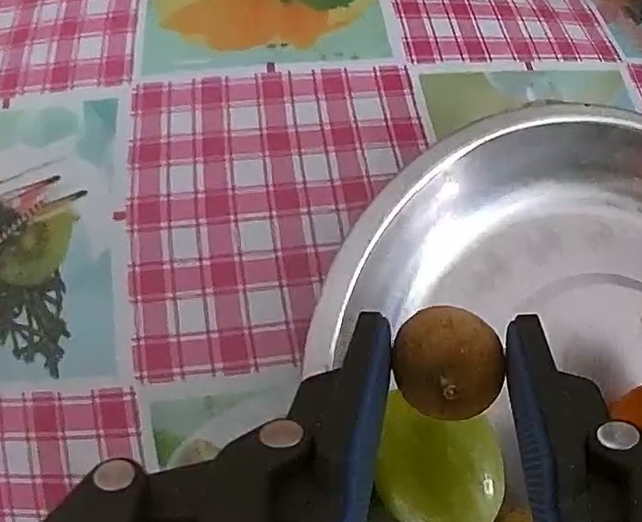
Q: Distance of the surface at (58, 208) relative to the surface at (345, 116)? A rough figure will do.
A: 12cm.
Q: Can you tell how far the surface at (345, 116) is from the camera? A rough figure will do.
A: 22cm.
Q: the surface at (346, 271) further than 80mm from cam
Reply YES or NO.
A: YES.
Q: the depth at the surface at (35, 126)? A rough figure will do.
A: 21cm.
